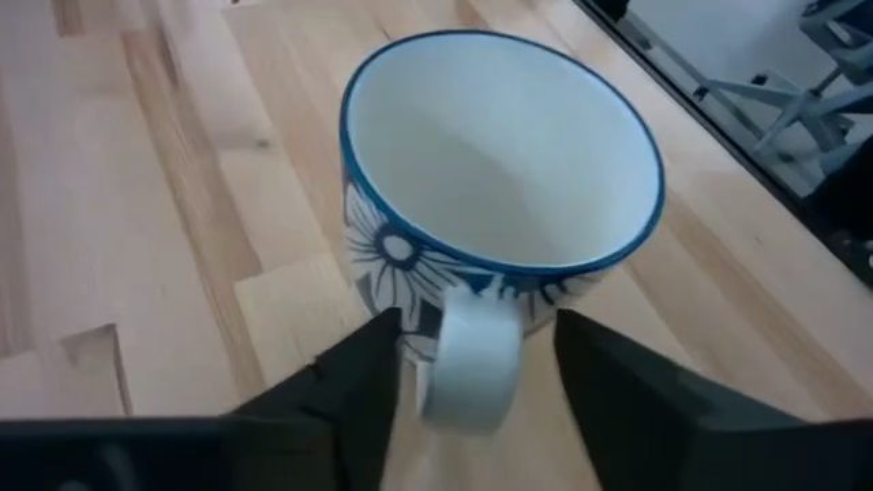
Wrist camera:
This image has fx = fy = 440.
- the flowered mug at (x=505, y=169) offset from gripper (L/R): Right 1.0 centimetres.
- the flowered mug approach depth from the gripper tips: 4.0 centimetres.
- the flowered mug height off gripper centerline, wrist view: Up 3.2 centimetres.
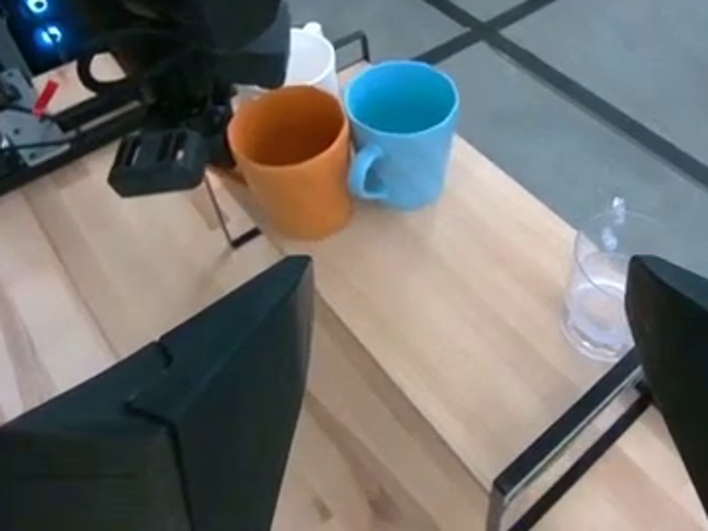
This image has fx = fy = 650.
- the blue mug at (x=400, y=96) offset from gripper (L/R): Left 3.2 centimetres.
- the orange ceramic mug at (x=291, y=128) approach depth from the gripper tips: 40.5 centimetres.
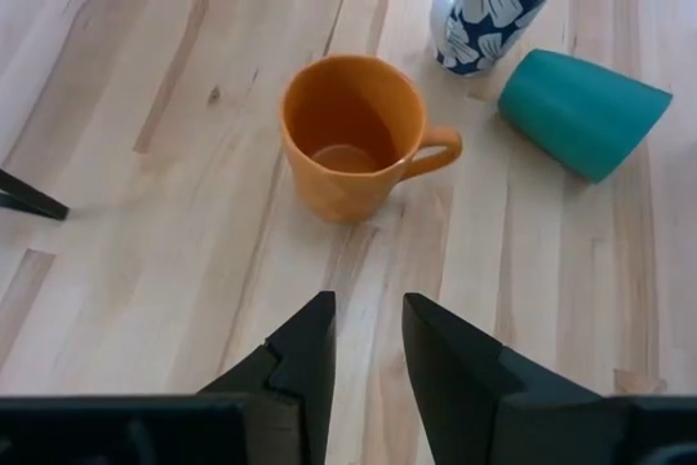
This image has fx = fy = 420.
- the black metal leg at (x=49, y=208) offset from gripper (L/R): Left 21.4 centimetres.
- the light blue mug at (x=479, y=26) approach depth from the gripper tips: 25.8 centimetres.
